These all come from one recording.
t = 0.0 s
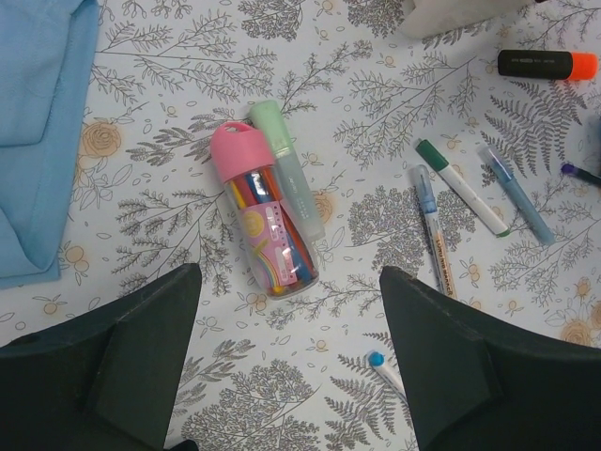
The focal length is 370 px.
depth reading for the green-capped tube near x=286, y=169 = 0.292 metres
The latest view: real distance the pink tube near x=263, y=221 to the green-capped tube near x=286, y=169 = 0.053 metres
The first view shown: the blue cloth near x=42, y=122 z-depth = 0.262 metres
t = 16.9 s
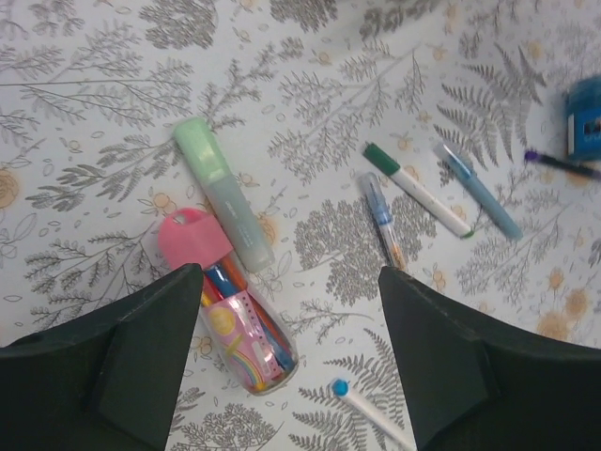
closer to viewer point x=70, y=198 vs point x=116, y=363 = Point x=116, y=363
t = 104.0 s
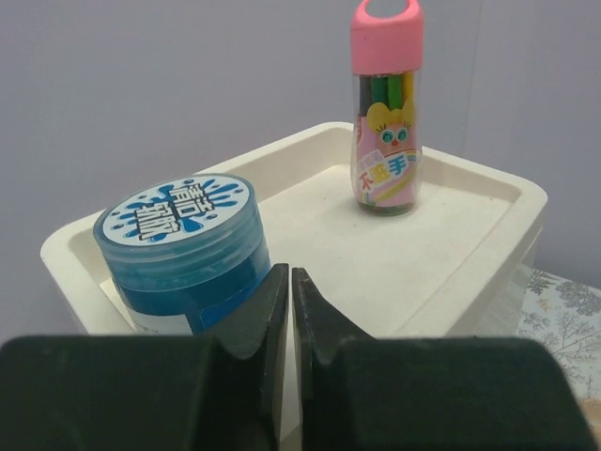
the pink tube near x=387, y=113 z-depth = 0.226 metres
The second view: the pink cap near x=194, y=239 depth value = 0.233 metres
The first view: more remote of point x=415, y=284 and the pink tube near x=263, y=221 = The pink tube near x=263, y=221
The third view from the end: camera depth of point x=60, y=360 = 0.062 metres
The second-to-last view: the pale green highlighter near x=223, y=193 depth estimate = 0.260 metres
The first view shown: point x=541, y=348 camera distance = 0.069 metres
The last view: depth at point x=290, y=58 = 0.319 metres
